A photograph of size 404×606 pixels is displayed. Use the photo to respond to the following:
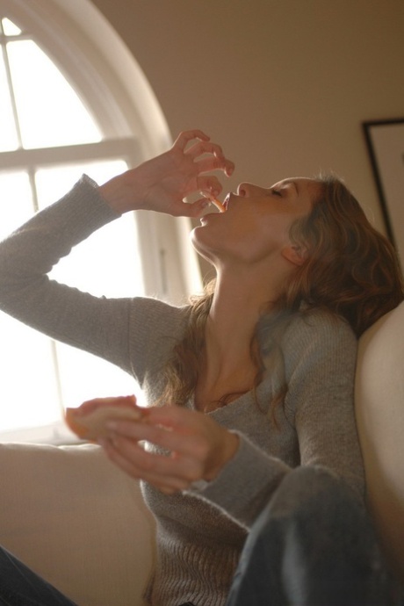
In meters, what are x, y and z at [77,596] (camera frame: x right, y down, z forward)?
(-0.26, 0.63, 1.65)

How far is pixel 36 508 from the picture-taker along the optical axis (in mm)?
1707

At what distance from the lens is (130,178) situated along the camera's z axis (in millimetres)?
1821

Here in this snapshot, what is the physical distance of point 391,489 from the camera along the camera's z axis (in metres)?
1.15

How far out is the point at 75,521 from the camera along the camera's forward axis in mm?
1718

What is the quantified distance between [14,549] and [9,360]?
123cm

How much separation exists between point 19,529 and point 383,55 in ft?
7.00

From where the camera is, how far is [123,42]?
277 centimetres

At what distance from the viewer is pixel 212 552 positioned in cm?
147

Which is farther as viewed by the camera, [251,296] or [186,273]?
[186,273]

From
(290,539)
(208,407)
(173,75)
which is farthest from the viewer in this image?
(173,75)

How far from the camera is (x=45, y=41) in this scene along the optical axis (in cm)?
298

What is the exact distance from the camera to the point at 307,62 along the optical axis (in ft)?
9.31

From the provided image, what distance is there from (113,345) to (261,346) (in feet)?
1.11

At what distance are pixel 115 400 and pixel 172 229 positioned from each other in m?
1.97

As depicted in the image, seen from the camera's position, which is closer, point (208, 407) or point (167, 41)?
point (208, 407)

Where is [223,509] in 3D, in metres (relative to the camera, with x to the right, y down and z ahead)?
(0.03, 0.28, 1.06)

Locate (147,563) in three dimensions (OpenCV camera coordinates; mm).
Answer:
(-122, 578, 1714)

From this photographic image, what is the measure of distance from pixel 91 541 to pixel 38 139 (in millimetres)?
1752

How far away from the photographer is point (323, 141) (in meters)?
2.78

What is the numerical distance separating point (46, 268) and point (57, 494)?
0.51 meters

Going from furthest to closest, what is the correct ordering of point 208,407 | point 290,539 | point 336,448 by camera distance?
point 208,407, point 336,448, point 290,539

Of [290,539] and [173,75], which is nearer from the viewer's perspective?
[290,539]
